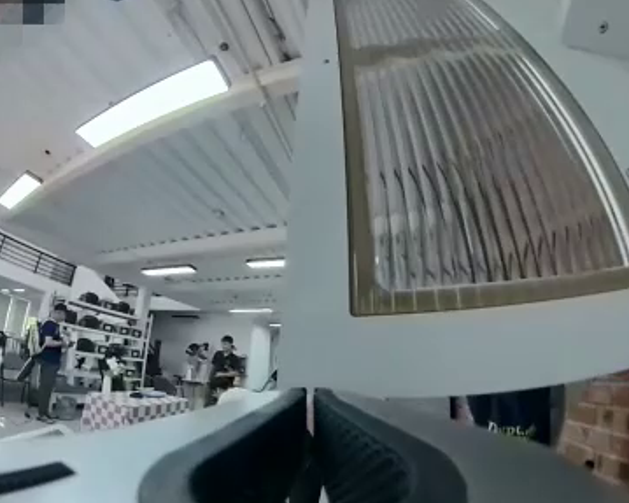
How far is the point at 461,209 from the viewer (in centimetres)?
16.7

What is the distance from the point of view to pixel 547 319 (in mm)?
121

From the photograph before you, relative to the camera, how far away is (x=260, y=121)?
1.915m

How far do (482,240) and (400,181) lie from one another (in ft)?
0.236

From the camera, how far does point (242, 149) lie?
219.1 cm

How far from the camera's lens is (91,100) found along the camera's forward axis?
1546mm

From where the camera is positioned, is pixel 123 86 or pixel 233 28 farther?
pixel 123 86

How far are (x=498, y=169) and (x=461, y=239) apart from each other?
0.222ft

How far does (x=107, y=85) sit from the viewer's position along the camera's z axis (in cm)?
145.5

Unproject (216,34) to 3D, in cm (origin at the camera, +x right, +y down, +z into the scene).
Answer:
(-57.0, -129.1, 125.7)

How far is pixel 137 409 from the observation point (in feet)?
5.542

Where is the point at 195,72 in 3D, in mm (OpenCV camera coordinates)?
(-595, -909, 1125)

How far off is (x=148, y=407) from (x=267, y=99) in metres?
2.536

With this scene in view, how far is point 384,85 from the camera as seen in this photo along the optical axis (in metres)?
0.236

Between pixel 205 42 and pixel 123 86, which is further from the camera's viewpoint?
pixel 123 86

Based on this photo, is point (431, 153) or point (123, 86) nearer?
point (431, 153)

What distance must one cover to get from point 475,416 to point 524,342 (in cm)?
35.4

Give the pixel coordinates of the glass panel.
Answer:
(482, 146)
